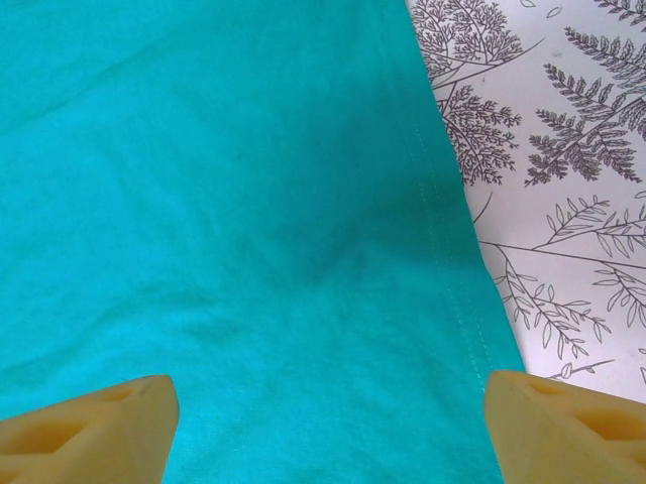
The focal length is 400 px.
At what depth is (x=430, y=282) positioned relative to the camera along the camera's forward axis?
0.556 ft

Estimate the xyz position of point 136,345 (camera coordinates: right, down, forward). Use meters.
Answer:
(-0.101, 0.055, 0.208)

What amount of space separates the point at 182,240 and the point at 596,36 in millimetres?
214

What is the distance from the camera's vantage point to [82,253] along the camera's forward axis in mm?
229

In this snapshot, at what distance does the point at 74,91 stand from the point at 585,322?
0.310 m

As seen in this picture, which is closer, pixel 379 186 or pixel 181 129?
pixel 379 186

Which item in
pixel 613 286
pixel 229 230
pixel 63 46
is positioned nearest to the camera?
pixel 613 286

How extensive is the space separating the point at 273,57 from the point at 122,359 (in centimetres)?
18.1

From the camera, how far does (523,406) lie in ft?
0.252

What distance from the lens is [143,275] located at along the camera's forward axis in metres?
0.214

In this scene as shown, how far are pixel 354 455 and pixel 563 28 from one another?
0.205 meters

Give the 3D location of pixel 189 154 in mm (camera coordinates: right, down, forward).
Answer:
(-75, -48, 217)

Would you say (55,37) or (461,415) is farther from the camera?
(55,37)

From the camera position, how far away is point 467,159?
0.173 meters

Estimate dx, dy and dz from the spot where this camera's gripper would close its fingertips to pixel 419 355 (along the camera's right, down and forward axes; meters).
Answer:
(0.038, 0.012, 0.073)

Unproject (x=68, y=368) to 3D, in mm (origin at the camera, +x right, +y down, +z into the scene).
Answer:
(-144, 71, 218)

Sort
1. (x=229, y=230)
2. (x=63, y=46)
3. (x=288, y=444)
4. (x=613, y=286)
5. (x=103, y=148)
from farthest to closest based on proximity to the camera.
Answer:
(x=63, y=46) → (x=103, y=148) → (x=229, y=230) → (x=288, y=444) → (x=613, y=286)

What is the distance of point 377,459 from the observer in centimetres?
16.4

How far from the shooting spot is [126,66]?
24.1 cm

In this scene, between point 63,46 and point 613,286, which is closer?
point 613,286

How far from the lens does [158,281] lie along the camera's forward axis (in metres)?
0.211

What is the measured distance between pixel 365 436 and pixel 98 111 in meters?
0.240

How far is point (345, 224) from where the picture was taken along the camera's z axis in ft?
0.607

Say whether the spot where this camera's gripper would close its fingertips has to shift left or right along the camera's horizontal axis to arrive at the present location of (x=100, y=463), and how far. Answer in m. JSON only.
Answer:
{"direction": "left", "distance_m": 0.038}

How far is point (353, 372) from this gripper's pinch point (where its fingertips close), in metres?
0.083

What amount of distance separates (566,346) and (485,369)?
0.032 metres

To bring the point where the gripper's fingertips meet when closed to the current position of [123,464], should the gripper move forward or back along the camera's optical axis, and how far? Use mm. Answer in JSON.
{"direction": "back", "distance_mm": 22}
